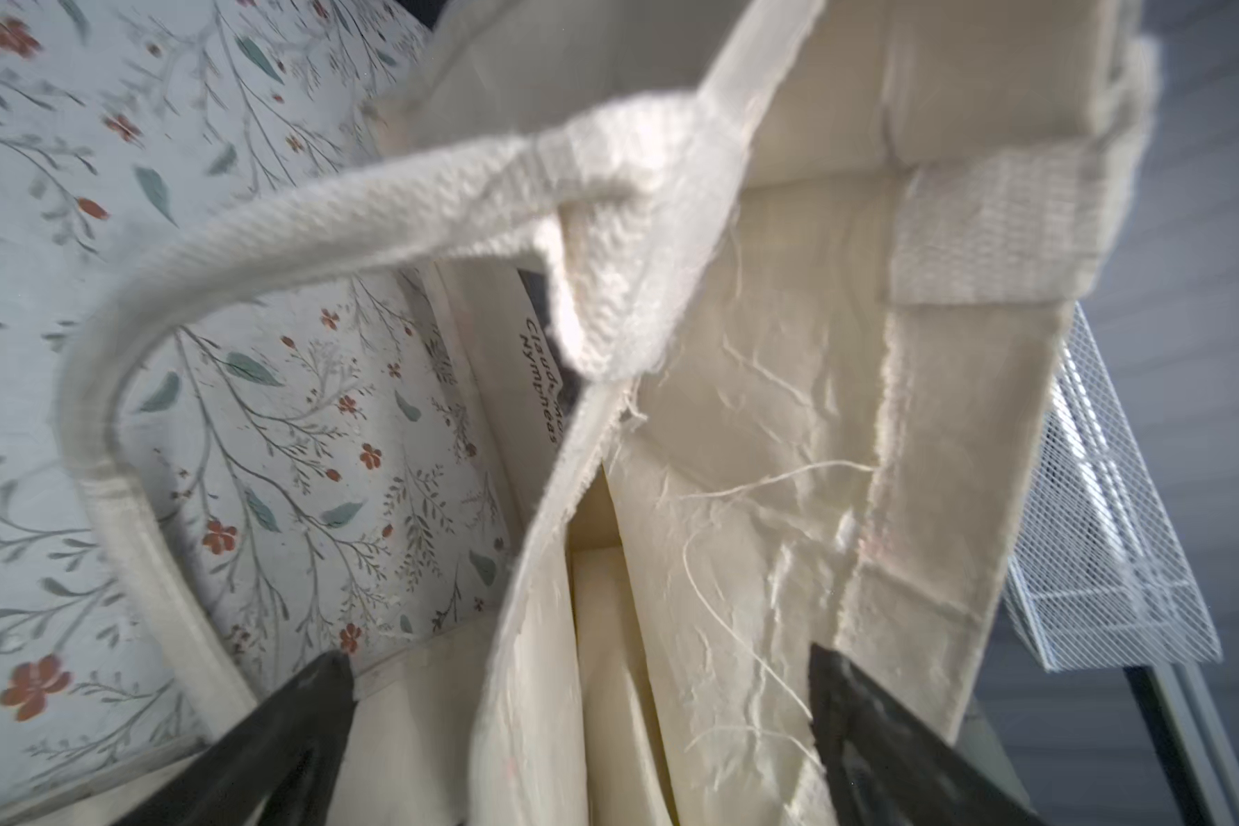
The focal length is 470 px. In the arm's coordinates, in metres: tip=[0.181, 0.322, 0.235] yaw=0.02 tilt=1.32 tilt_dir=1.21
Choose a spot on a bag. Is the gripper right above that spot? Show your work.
Bag: pixel (772, 434)
Where the gripper would land: (156, 730)
Gap right in the picture: about 0.046 m
Gap up in the picture: about 0.067 m
Picture right, in the arm's axes = (cos(yaw), sin(yaw)) = (cos(0.02), sin(0.02)) = (1.000, 0.020)
Picture up, in the arm's axes = (-sin(yaw), cos(yaw)) = (-0.020, 1.000)
Move = gap right * picture right + gap up * picture up = 0.046 * (1.000, 0.020) + 0.067 * (-0.020, 1.000) = (0.045, 0.068) m
Target = tip + move = (0.181, 0.322) + (0.045, 0.068) = (0.226, 0.390) m
Length of the move = sqrt(0.045^2 + 0.068^2) = 0.082 m
Lined up (within 0.02 m)? 0.082 >= 0.02, so no
